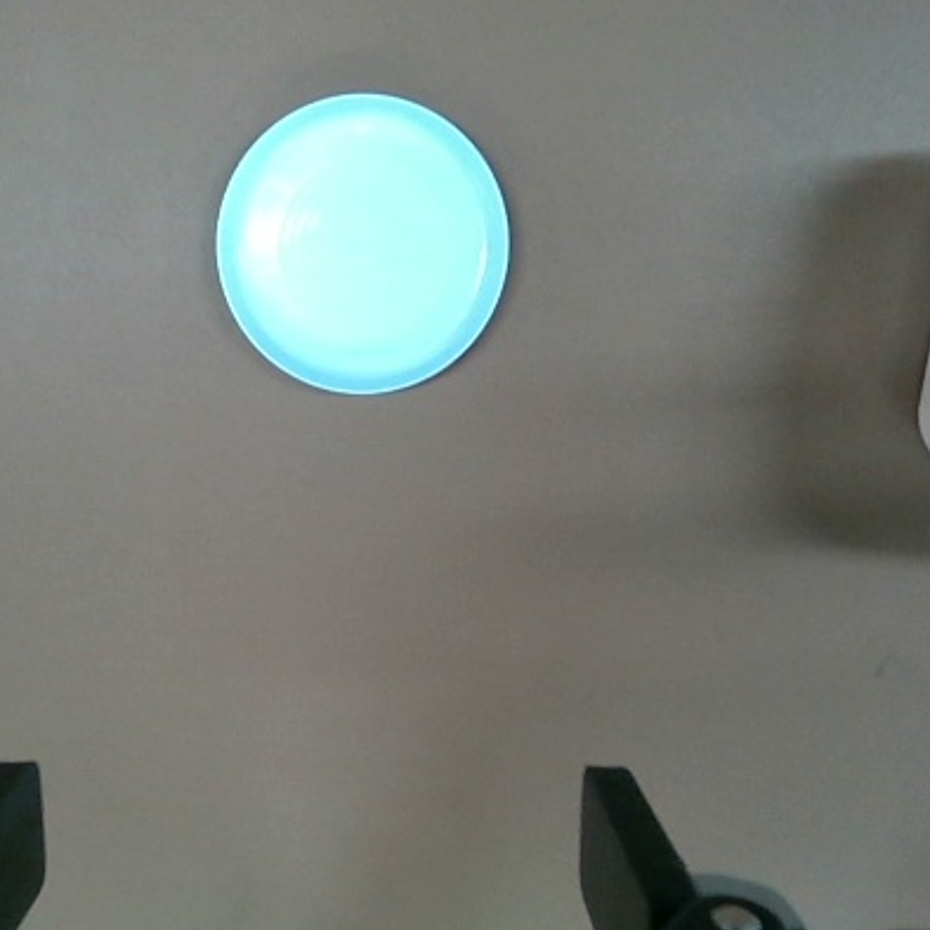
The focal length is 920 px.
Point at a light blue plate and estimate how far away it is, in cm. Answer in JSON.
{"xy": [364, 215], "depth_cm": 58.6}
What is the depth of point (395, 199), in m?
0.58
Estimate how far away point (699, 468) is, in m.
0.61
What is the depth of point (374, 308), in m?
0.60
